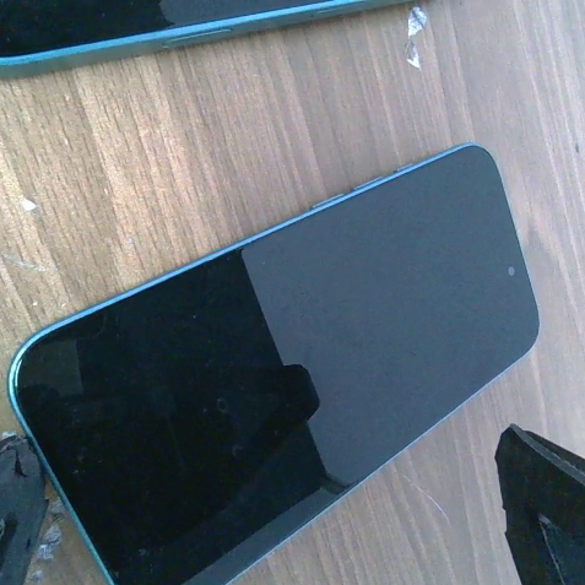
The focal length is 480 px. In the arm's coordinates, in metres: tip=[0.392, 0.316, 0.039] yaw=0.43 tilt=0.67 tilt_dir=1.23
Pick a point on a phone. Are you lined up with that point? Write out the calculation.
Phone: at (207, 407)
Going straight down, the gripper lands at: (234, 439)
Offset right in the picture ≈ -0.006 m
Offset up in the picture ≈ 0.008 m
Picture right, in the arm's axes = (cos(yaw), sin(yaw)) = (cos(0.43), sin(0.43)) = (0.909, 0.417)
Picture up, in the arm's axes = (-sin(yaw), cos(yaw)) = (-0.417, 0.909)
Move = offset right · picture right + offset up · picture up = -0.006 · (0.909, 0.417) + 0.008 · (-0.417, 0.909) = (-0.009, 0.005) m
Goal = tip + move = (0.392, 0.316) + (-0.009, 0.005) = (0.383, 0.321) m
Length of the move = √((-0.009)² + 0.005²) = 0.010 m
Lined up (within 0.02 m)? 0.010 < 0.02, so yes
